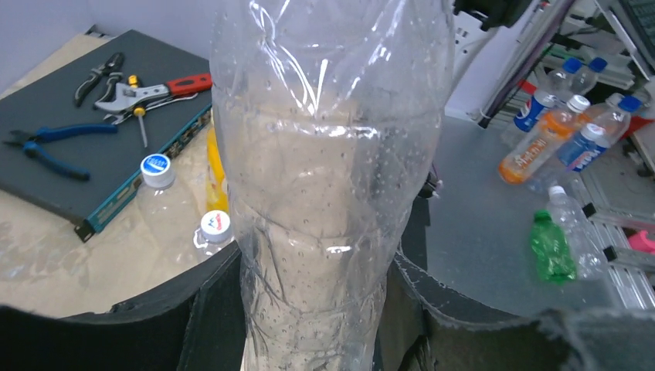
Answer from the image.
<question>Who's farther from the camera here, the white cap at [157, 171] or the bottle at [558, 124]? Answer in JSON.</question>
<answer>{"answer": "bottle"}</answer>
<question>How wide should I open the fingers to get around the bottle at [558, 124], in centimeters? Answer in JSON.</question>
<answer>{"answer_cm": 6.0}</answer>
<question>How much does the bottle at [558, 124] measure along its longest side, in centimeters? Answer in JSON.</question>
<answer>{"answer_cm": 22.1}</answer>
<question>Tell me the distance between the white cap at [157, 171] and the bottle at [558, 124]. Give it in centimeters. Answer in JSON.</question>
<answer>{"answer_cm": 69.4}</answer>
